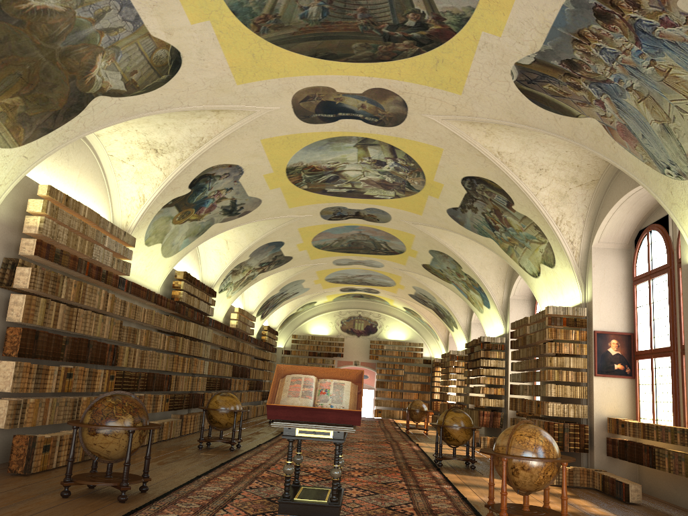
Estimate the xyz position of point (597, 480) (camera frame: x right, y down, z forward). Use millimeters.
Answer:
(5145, 4276, 12084)

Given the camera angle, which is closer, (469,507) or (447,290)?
(469,507)

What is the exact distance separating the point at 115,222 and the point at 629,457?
12.3m

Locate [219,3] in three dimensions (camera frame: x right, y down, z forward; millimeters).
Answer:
(-1878, -4023, 8978)

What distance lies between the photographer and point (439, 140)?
522 inches

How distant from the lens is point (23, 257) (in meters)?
10.7

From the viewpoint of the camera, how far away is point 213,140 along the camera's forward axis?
1316 cm

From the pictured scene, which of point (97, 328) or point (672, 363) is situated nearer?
point (672, 363)

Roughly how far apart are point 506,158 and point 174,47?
281 inches

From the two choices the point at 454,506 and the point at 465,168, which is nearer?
the point at 454,506

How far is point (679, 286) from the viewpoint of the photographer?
36.9ft

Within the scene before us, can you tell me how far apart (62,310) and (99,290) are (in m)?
1.52

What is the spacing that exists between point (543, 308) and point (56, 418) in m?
12.4

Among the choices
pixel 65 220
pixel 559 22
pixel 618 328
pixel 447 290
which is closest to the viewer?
pixel 559 22

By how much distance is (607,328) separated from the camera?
1323cm

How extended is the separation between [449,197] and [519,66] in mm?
6882

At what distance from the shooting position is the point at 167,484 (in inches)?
374

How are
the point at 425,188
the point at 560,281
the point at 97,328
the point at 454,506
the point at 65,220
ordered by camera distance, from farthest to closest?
the point at 425,188 > the point at 560,281 > the point at 97,328 > the point at 65,220 > the point at 454,506

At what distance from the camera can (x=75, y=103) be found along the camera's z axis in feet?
32.0

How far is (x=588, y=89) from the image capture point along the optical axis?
358 inches

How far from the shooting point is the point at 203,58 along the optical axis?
10.2 metres

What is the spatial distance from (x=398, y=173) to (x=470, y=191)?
198cm

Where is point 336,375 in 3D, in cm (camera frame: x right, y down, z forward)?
(-10, 147, 832)
